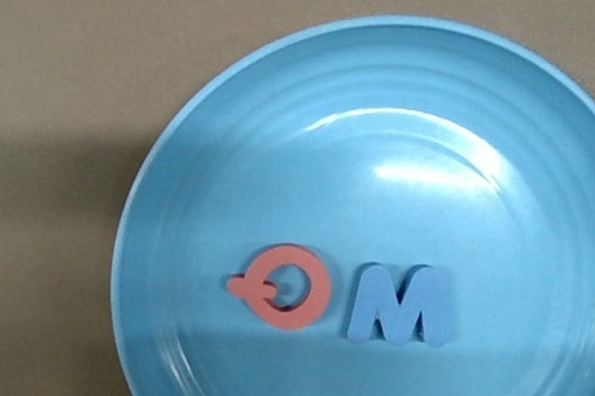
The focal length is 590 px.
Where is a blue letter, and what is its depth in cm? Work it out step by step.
Location: (422, 303)
Endpoints: (353, 302), (448, 306)
Size in pixels = sqrt((448 - 353)^2 + (306 - 302)^2) = 95 px
Real size: about 3.7 cm
Distance = focal length * real size / size in pixels = 590 * 3.7 / 95 = 23.0 cm
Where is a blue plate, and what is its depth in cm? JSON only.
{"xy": [398, 142], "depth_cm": 22.7}
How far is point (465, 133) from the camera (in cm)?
22.6
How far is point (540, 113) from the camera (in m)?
0.218
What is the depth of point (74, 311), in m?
0.236
